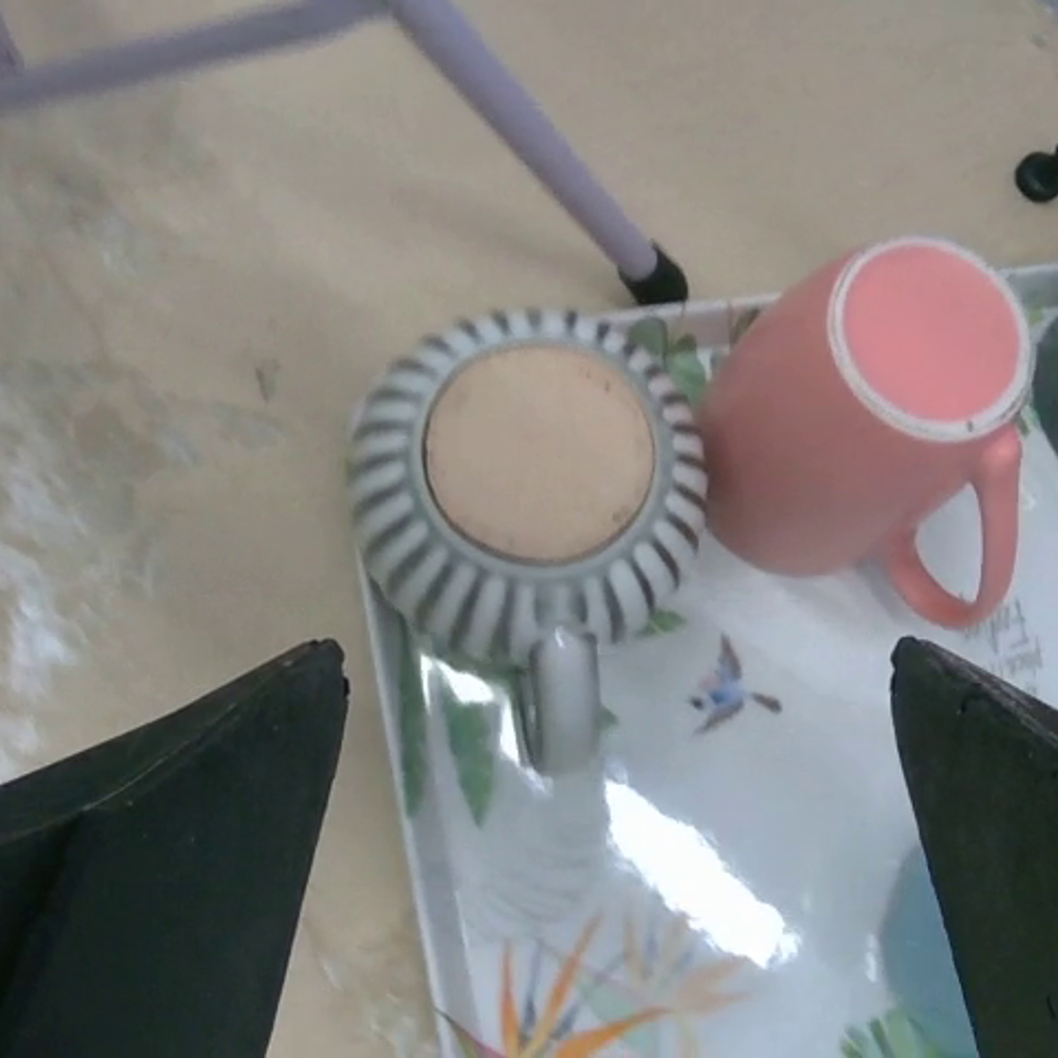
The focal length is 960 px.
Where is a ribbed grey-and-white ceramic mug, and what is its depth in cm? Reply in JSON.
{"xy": [525, 479], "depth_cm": 24.0}
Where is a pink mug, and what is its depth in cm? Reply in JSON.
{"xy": [869, 386], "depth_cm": 23.5}
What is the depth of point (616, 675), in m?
0.312
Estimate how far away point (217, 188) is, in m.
0.323
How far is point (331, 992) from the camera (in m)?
0.281
